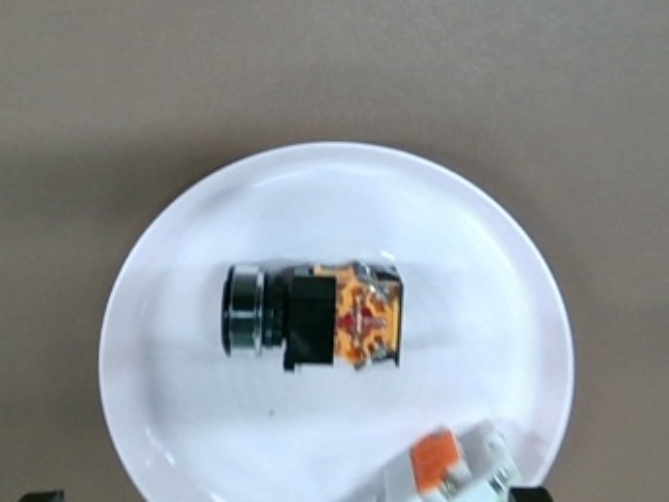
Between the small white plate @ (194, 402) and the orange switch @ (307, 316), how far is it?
My estimate is 2.8 inches.
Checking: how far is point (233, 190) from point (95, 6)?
Looks like 3.4 inches.
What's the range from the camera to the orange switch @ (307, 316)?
It's 10.9 inches away.
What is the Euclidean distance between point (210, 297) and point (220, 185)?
Best guess: 1.8 inches.
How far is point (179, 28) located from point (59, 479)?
Best guess: 7.7 inches.
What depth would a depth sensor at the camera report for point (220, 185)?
11.3 inches or so.
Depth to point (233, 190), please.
Around 11.4 inches.
